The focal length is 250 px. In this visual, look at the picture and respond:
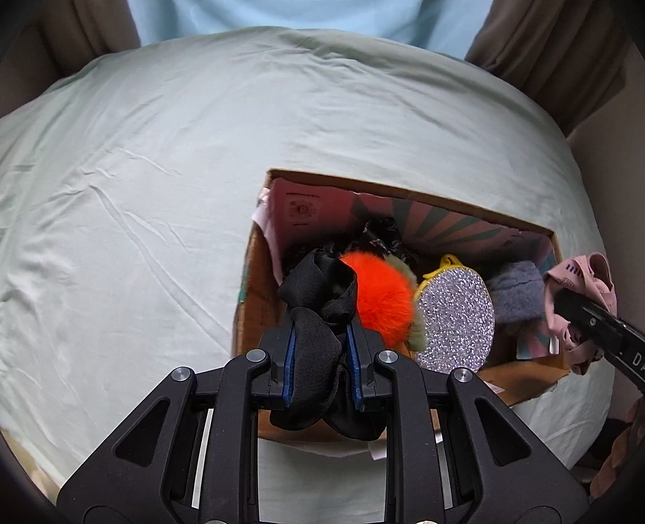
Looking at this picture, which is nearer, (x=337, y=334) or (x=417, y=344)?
(x=337, y=334)

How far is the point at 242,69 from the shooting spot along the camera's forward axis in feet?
1.105

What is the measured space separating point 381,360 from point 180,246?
0.219m

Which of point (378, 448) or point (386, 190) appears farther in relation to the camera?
point (386, 190)

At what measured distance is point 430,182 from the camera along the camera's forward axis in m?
0.278

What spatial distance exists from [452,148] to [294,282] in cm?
33.4

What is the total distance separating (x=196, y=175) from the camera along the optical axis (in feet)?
0.820

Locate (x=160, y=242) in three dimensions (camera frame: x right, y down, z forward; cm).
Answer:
(-16.6, -0.8, 21.7)

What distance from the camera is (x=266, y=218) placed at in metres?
0.156

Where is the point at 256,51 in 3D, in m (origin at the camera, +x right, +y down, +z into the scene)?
(-0.127, -0.393, 0.361)

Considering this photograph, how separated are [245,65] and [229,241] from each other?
0.352 m

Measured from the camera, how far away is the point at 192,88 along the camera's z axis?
31.4 cm

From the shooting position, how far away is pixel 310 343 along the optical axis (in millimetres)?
91

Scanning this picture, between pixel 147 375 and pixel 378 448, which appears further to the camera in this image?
pixel 147 375

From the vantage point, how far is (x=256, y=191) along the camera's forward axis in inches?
9.82

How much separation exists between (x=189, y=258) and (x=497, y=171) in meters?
0.441

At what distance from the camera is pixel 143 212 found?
22.7 cm
